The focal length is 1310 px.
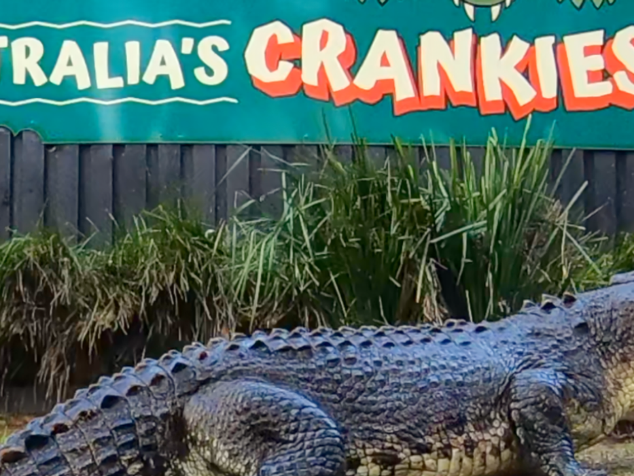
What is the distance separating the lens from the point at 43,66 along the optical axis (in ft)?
21.2

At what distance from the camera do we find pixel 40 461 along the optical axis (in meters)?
2.76

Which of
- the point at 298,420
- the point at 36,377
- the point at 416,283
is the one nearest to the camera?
the point at 298,420

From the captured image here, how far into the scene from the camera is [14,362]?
231 inches

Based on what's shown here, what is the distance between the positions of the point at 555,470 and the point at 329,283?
2077 millimetres

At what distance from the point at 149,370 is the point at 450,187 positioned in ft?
7.59

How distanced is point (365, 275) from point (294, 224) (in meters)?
0.46

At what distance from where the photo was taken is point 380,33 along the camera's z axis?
6439 millimetres

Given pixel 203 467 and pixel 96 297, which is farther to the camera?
pixel 96 297

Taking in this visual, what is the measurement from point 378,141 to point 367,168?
3.81ft

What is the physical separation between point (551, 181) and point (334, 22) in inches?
52.1

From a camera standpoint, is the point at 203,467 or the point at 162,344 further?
the point at 162,344

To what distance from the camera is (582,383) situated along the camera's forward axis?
336 centimetres

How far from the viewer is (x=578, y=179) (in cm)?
646

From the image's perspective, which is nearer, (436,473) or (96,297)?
(436,473)

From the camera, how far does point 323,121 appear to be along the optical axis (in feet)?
20.2

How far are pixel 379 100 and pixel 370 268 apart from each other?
64.1 inches

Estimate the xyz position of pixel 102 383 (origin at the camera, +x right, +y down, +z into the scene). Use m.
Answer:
(-0.49, 0.33, 3.03)

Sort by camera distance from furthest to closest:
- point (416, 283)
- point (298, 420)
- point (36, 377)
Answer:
point (36, 377)
point (416, 283)
point (298, 420)

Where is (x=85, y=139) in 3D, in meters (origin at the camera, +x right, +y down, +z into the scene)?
(-1.11, -0.47, 6.40)

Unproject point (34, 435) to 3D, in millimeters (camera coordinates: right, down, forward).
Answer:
(-590, 413, 2781)

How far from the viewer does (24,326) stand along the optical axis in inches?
221

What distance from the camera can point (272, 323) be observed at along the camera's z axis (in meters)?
5.34
